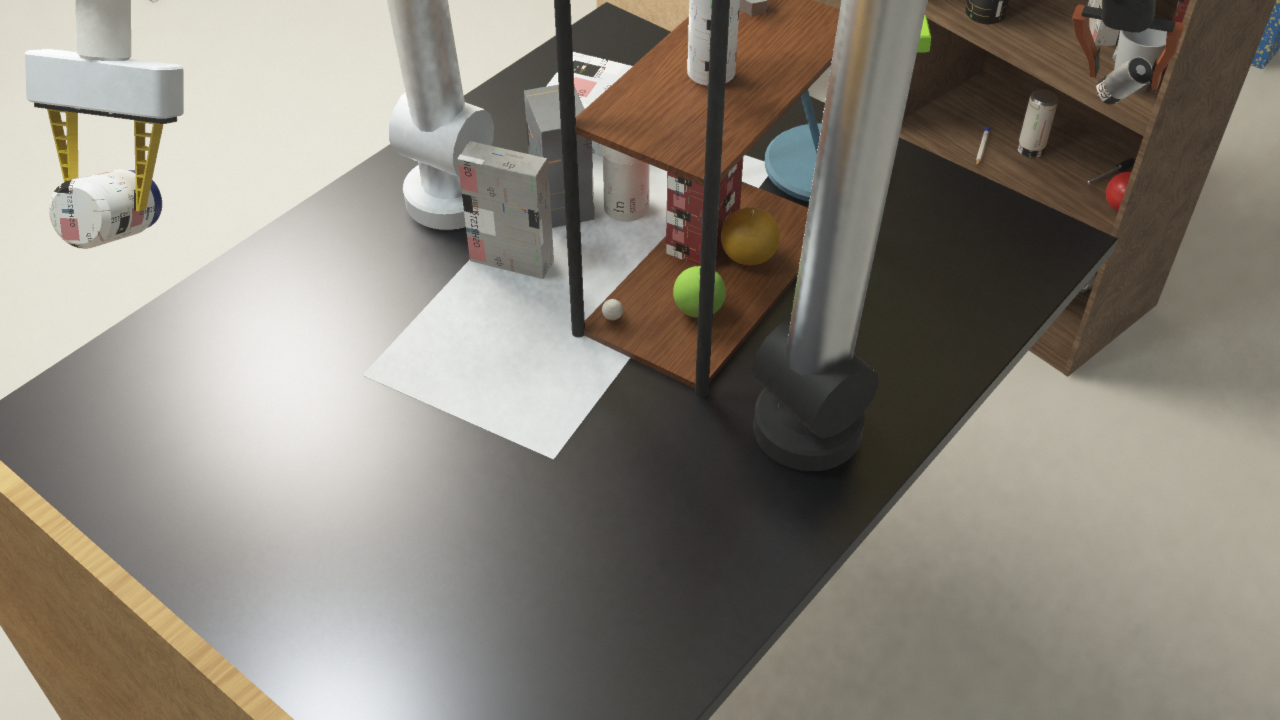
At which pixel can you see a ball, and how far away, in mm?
(612, 309), 1664 mm

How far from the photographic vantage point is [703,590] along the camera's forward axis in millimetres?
1427

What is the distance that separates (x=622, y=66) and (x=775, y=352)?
0.639 meters

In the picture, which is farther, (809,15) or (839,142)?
(809,15)

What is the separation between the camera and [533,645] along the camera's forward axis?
4.534 feet

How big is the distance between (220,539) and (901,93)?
2.804 feet

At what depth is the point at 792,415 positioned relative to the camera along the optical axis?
4.968 ft

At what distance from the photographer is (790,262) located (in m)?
1.755

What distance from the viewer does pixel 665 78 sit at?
1502 mm

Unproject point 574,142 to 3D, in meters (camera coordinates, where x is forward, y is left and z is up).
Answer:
(1.458, 0.070, 0.234)

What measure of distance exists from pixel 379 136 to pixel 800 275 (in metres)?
2.058

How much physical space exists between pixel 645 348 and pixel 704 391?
0.099 meters

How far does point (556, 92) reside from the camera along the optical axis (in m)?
1.751

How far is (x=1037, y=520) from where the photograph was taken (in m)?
2.469

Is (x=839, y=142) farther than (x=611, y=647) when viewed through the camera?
No

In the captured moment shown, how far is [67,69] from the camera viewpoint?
123.6 cm

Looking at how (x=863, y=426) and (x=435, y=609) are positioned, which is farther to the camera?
(x=863, y=426)

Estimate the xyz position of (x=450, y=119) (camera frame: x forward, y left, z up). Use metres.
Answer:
(1.713, 0.239, 0.304)

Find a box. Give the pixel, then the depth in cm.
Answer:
[507, 209], 167.8 cm
